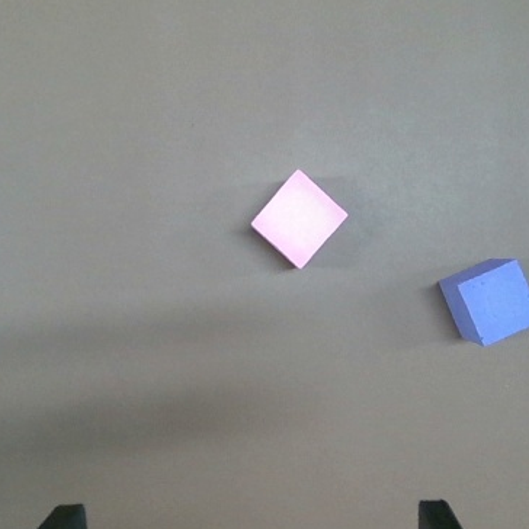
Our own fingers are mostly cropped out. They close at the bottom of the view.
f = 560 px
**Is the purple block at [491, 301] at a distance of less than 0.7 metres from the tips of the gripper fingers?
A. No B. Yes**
B. Yes

